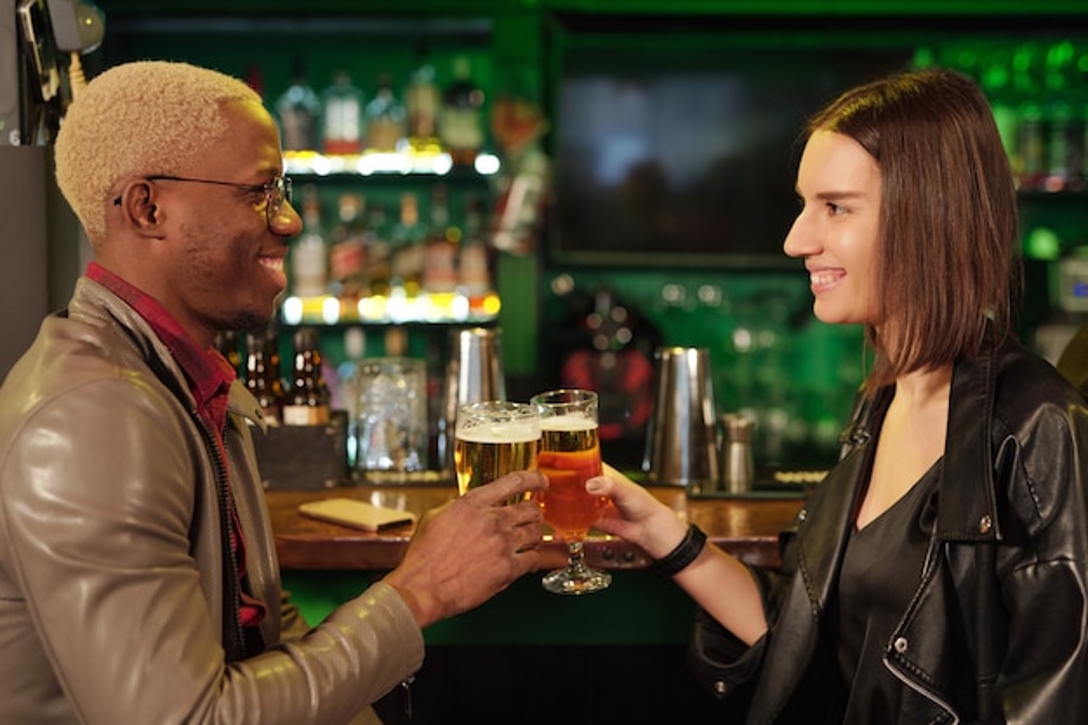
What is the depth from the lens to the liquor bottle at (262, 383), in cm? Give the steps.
Edge pixels: (262, 330), (272, 426)
True size parallel to the image plane ≈ 21.0 cm
Size in the image = √((272 - 262)² + (426 - 330)²) = 97 px
Focal length ≈ 1240 px
Distance = focal length · true size / size in the image = 1240 · 21.0 / 97 = 268.5 cm
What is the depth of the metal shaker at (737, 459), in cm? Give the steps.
Edge pixels: (737, 413), (738, 495)
True size parallel to the image plane ≈ 17.8 cm
Size in the image = √((738 - 737)² + (495 - 413)²) = 82 px
Distance = focal length · true size / size in the image = 1240 · 17.8 / 82 = 269.2 cm
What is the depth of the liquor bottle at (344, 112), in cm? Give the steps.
Edge pixels: (342, 69), (341, 154)
True size parallel to the image plane ≈ 36.0 cm
Size in the image = √((342 - 341)² + (154 - 69)²) = 85 px
Distance = focal length · true size / size in the image = 1240 · 36.0 / 85 = 525.2 cm
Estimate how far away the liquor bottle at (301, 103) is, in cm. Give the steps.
Edge pixels: (296, 56), (300, 151)
True size parallel to the image plane ≈ 40.1 cm
Size in the image = √((300 - 296)² + (151 - 56)²) = 95 px
Distance = focal length · true size / size in the image = 1240 · 40.1 / 95 = 523.4 cm
